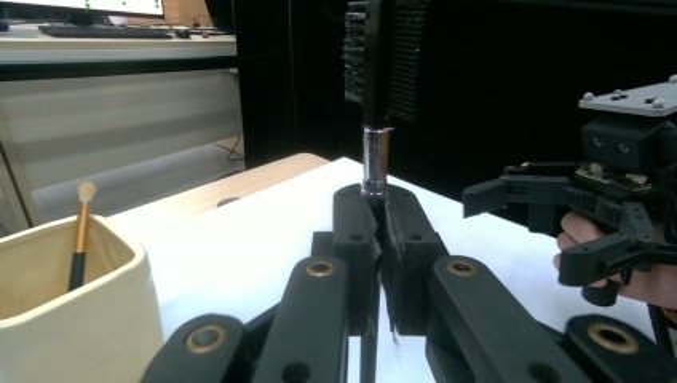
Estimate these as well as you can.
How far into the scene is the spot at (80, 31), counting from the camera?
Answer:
Maybe 1.296 m.
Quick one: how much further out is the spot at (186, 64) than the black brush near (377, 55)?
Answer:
Estimated 1.011 m.
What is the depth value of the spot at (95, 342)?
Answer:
That's 0.200 m.
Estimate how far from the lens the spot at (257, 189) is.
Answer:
Maybe 0.574 m.
